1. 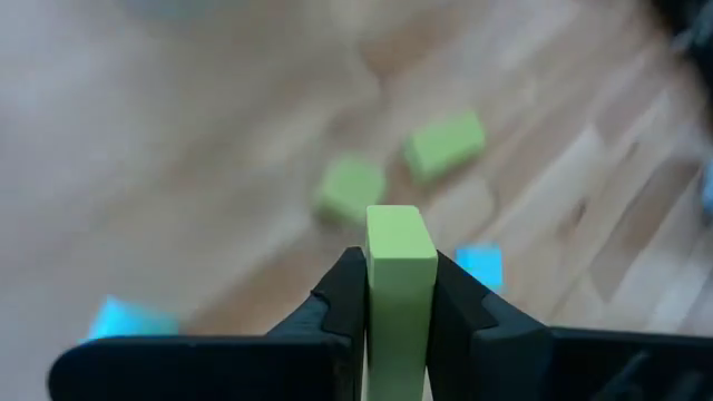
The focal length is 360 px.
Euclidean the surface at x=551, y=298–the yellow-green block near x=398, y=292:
26.5 centimeters
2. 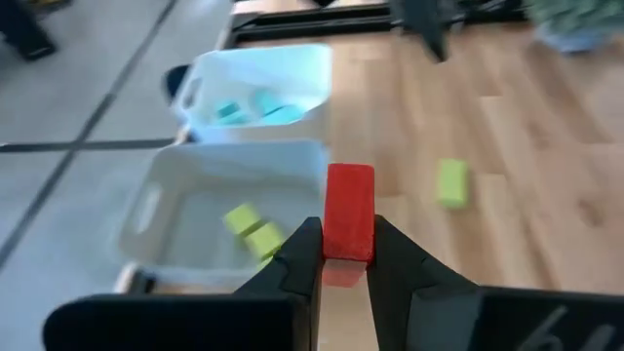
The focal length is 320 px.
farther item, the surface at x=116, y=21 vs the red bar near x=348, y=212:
the surface at x=116, y=21
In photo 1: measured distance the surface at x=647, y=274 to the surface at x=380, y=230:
37.6 centimeters
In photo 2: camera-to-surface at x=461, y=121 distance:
44.4 centimeters
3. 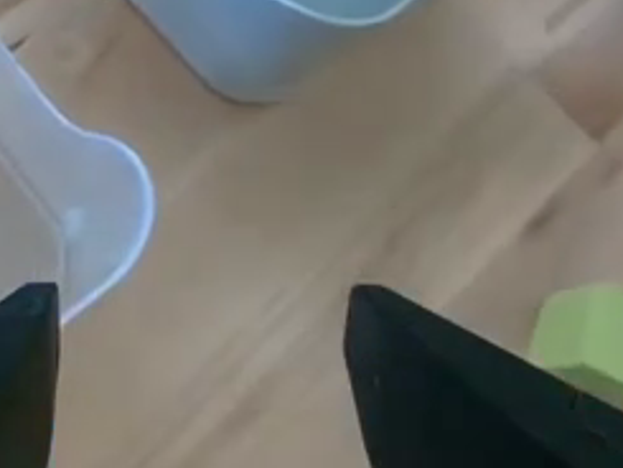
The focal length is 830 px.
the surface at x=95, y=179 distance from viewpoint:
27.1 centimeters
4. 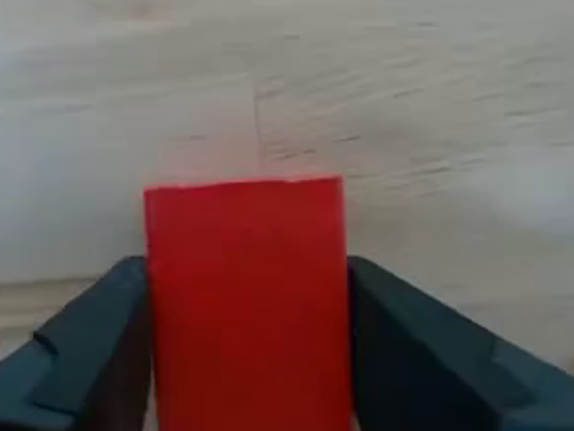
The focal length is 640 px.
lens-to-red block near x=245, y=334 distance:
9.6 centimeters
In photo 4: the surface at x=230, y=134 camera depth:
10.6 centimeters
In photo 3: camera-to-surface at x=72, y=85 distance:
27.6 centimeters
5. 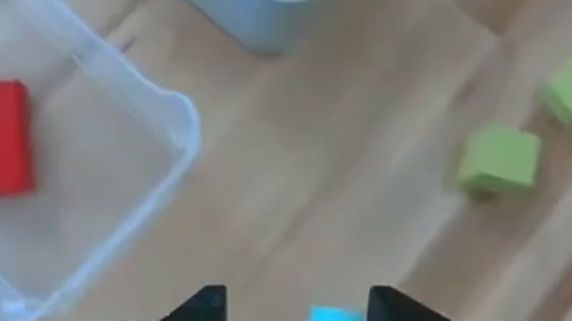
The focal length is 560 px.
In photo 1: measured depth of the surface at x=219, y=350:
3.4 centimeters
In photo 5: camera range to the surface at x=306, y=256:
31.9 centimeters
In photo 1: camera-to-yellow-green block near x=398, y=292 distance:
8.2 centimeters
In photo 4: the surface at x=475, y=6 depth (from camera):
10.7 centimeters
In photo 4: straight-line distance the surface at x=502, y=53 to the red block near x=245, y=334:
6.1 centimeters
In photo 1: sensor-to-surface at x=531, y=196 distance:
29.8 centimeters
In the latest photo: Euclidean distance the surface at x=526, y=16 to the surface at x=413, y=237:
16.2 centimeters
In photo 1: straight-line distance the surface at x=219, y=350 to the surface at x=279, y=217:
18.6 centimeters
